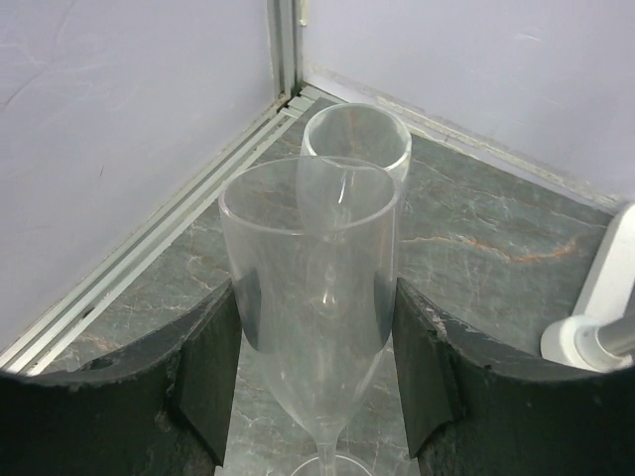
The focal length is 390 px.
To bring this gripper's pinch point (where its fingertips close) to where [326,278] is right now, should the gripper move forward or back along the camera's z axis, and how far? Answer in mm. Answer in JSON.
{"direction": "back", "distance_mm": 36}

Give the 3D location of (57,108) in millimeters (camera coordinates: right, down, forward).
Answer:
(-212, -103, 305)

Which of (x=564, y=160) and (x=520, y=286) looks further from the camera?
(x=564, y=160)

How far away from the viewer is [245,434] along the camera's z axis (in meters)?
0.283

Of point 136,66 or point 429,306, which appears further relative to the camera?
point 136,66

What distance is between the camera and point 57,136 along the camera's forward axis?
0.315m

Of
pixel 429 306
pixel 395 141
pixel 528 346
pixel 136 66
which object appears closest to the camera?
pixel 429 306

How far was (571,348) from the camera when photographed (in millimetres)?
296

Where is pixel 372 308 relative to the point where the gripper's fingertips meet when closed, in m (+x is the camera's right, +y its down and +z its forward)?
(0.018, 0.004, -0.023)

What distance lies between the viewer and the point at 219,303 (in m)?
0.116

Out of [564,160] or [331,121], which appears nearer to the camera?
[331,121]

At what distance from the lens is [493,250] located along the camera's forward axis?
15.03 inches

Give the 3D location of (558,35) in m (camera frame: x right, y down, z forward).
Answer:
(0.208, -0.180, 0.340)

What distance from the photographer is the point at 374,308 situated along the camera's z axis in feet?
0.417

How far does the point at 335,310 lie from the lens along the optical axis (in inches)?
4.72

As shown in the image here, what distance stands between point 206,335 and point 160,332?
0.46 inches

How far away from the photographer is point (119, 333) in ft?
1.063

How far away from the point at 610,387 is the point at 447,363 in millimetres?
42

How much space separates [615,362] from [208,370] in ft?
1.025

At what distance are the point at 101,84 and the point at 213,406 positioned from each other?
32.8 cm

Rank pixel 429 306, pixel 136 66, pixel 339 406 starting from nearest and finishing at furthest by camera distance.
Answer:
pixel 429 306 → pixel 339 406 → pixel 136 66

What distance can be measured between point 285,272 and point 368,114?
0.465ft

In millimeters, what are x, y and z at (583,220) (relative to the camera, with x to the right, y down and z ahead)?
(276, -18, 407)

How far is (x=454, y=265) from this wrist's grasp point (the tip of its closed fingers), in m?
0.256

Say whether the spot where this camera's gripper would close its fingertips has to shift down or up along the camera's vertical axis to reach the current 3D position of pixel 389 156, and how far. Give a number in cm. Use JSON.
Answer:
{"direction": "up", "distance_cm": 6.6}

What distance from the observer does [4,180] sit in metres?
0.295

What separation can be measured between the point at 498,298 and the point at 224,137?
0.378 meters
